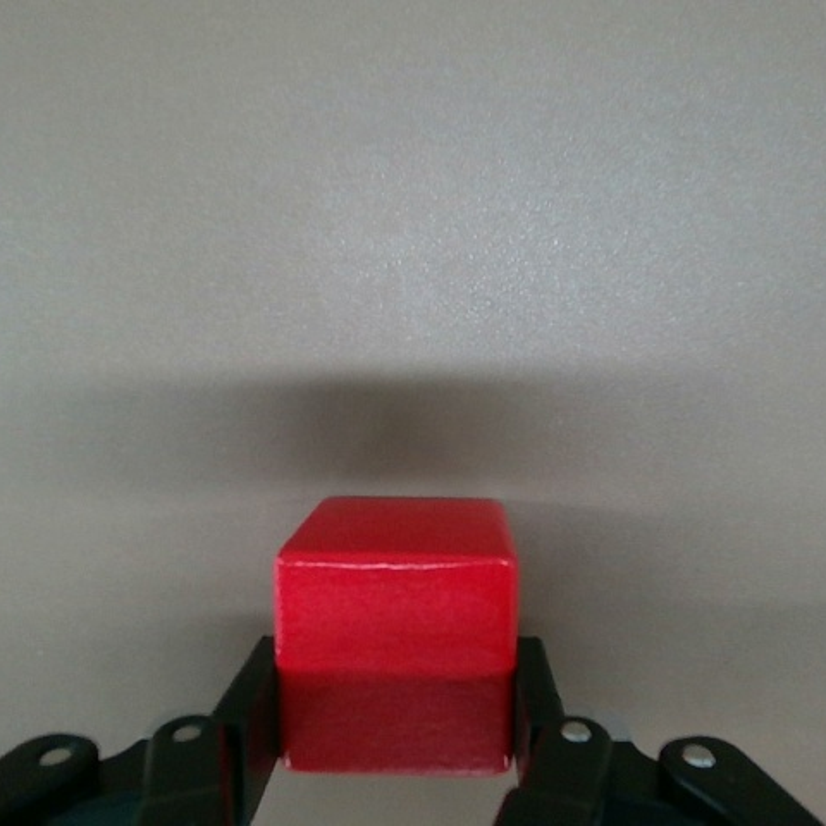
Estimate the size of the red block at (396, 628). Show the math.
True span ~ 6.2 cm
Edge pixels: (396, 499), (396, 771)
Span in pixels = 771 - 499 = 272 px
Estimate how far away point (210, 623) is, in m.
0.188
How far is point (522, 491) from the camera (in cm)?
18.1
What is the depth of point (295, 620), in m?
0.138
